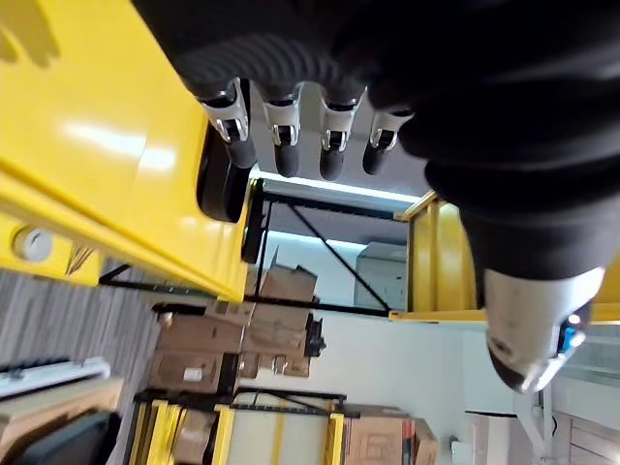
What's the z-distance of the spot at pixel (170, 171) from the camera? I need it in millimeters. approx. 318 millimeters
In this image, which is closer: the spot at pixel (147, 55) or the spot at pixel (134, 352)? the spot at pixel (147, 55)
farther from camera: the spot at pixel (173, 187) than the spot at pixel (150, 113)? yes
